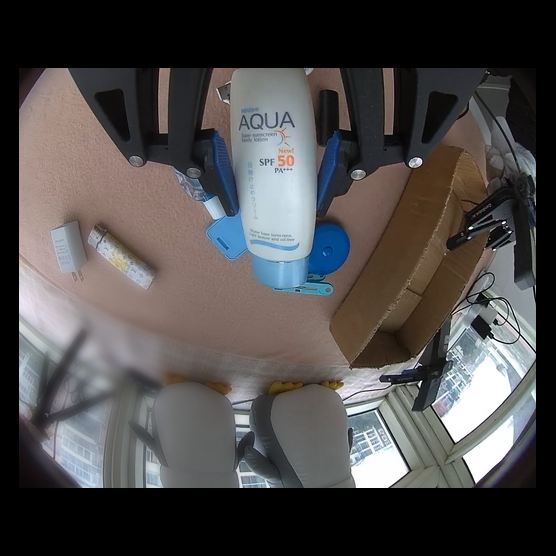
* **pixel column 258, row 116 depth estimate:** 7.3 centimeters.
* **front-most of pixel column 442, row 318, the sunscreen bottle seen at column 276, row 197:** The sunscreen bottle seen at column 276, row 197.
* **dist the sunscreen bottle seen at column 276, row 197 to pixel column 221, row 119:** 9.3 centimeters.
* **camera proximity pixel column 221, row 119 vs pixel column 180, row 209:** Pixel column 221, row 119.
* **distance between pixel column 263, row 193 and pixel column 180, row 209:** 8.7 centimeters.
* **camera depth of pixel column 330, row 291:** 17.7 centimeters.
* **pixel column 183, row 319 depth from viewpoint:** 19.3 centimeters.
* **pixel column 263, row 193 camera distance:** 9.7 centimeters.
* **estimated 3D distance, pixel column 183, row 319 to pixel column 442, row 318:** 35.2 centimeters.
